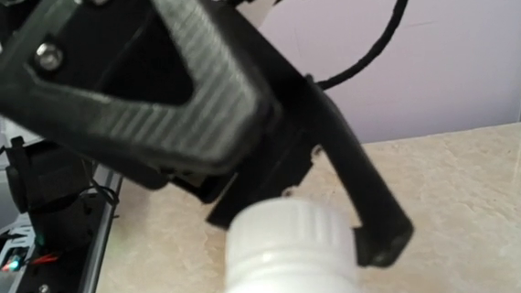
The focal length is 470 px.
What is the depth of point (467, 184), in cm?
60.9
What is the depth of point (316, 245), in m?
0.088
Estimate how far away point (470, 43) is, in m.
0.769
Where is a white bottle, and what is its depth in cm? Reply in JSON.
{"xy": [291, 246], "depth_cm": 8.8}
